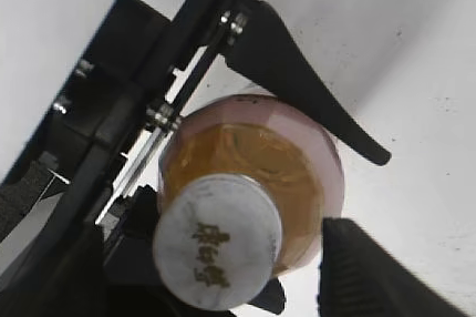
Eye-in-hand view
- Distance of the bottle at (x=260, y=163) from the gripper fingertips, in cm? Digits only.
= 5.0
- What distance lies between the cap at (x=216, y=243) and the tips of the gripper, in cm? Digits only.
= 0.9
